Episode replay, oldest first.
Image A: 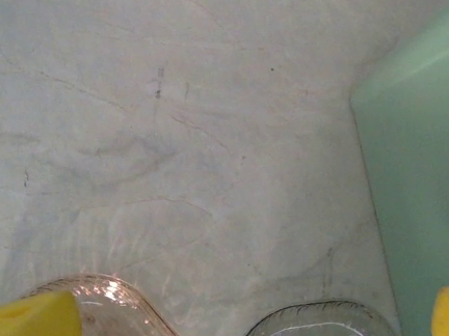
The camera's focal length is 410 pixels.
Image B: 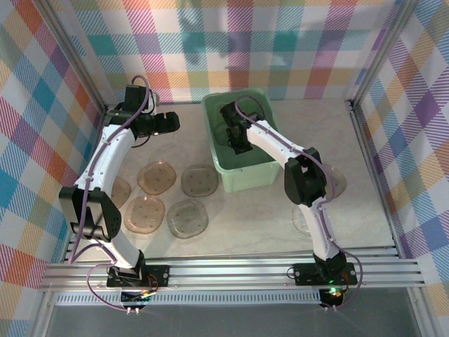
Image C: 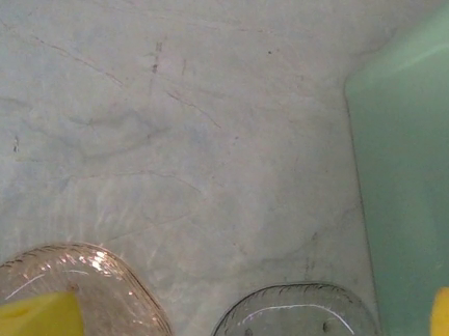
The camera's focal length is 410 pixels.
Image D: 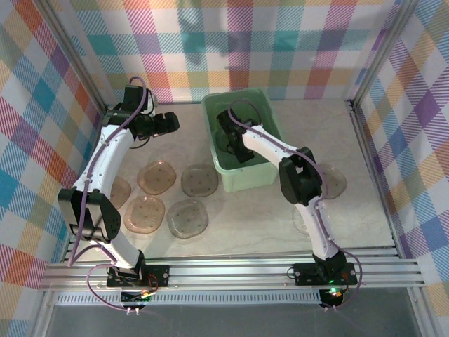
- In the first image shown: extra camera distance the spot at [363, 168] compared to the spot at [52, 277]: 0.058 m
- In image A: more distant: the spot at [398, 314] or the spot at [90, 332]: the spot at [398, 314]
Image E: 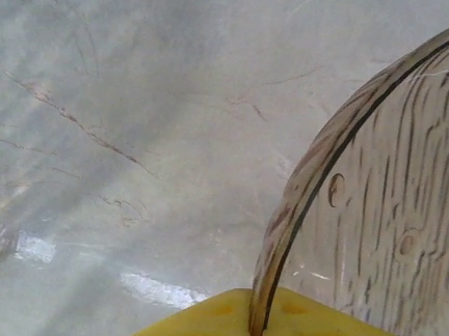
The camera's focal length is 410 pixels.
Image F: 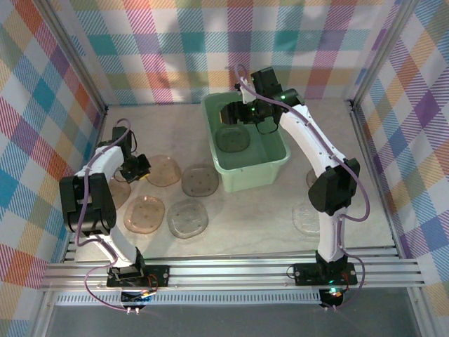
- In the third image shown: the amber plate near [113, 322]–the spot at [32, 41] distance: 0.210 m
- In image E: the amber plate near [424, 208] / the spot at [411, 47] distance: 0.060 m
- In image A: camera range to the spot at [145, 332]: 0.295 m
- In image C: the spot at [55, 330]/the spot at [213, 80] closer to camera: the spot at [55, 330]
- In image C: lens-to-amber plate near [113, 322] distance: 0.294 m
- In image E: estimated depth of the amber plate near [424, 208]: 0.147 m
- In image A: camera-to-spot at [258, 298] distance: 0.313 m
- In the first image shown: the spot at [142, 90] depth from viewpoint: 0.322 m
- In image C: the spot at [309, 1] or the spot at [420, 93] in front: the spot at [420, 93]
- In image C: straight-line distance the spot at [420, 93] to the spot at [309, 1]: 0.157 m
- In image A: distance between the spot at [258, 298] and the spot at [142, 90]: 0.184 m
